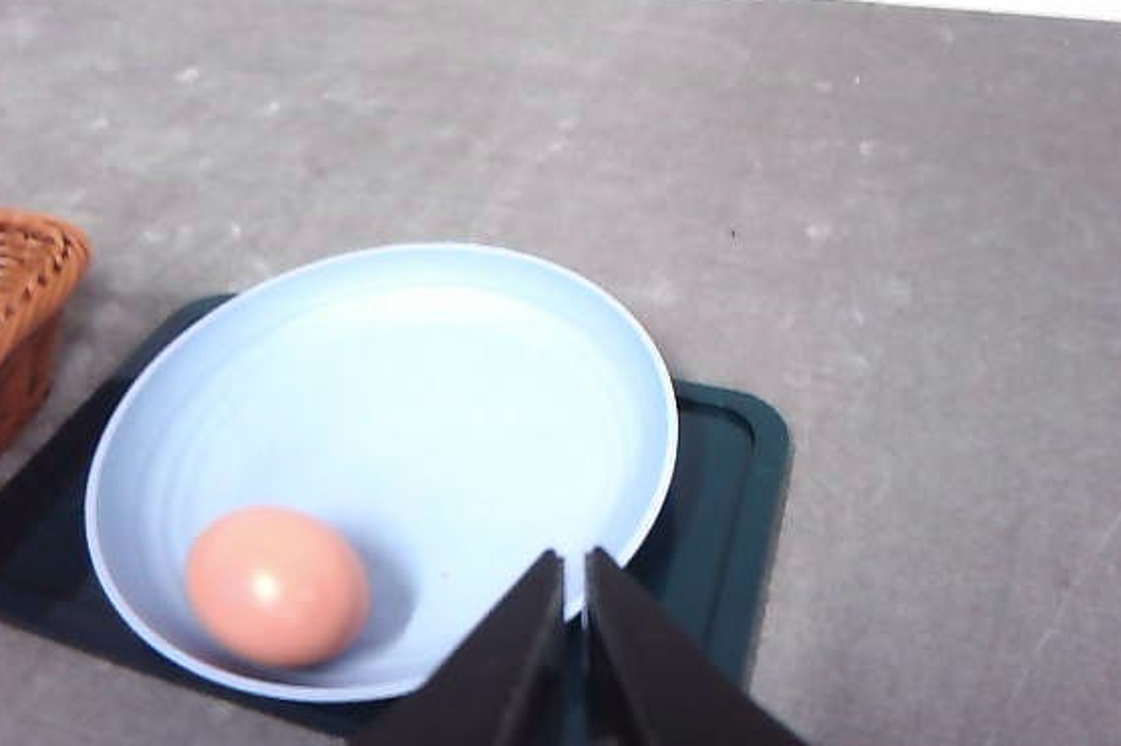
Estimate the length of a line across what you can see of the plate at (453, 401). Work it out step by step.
Actual size: about 19.4 cm
Edge pixels: (106, 591), (652, 344)
Size in the image = sqrt((652 - 106)^2 + (591 - 344)^2) = 599 px
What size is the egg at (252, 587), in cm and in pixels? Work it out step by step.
Actual size: about 5.3 cm
Edge pixels: (186, 587), (367, 587)
Size in the image = 367 - 186 = 181 px
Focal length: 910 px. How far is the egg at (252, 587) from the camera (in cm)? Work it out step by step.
Depth = focal length * actual size / size in the image = 910 * 5.3 / 181 = 26.6 cm
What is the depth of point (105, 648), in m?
0.284
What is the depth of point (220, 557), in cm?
26.5
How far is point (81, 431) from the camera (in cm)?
35.5
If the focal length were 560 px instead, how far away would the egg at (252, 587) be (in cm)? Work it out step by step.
Depth = focal length * actual size / size in the image = 560 * 5.3 / 181 = 16.4 cm
